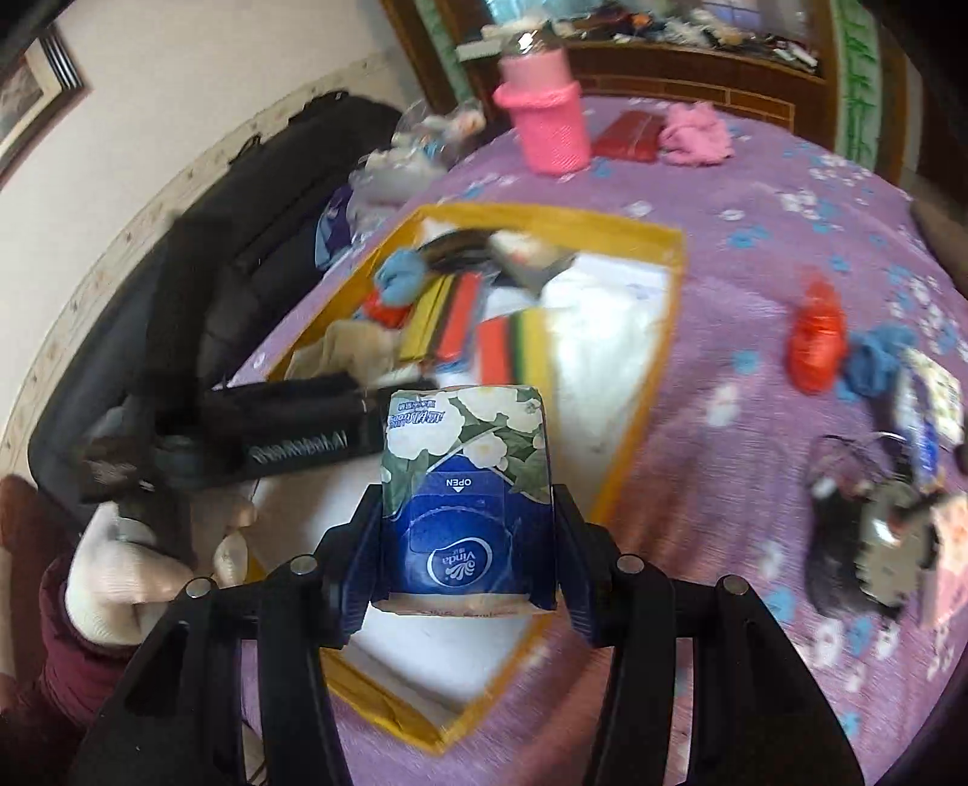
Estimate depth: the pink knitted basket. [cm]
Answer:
30.7
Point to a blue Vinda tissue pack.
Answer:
<466, 484>
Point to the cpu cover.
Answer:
not in this picture
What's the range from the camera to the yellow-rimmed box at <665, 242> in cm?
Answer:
21.1
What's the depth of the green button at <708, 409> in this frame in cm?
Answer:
green button not found
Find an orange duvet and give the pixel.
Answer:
not in frame
